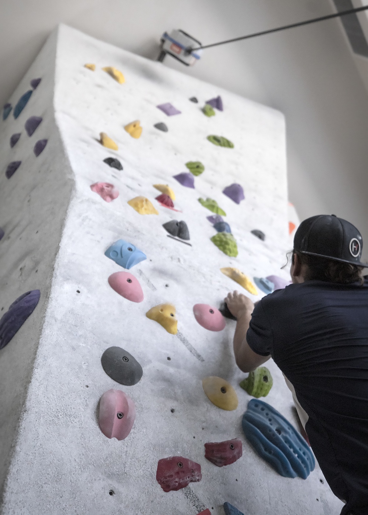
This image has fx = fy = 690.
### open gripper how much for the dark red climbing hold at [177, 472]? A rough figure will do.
approximately 12 centimetres

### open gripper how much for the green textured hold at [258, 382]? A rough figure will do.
approximately 10 centimetres

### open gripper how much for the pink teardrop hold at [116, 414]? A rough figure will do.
approximately 10 centimetres

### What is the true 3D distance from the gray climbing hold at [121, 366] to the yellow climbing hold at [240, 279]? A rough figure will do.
approximately 87 centimetres

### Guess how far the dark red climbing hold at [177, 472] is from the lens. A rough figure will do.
approximately 191 centimetres

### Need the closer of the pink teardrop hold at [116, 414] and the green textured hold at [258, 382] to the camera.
the pink teardrop hold

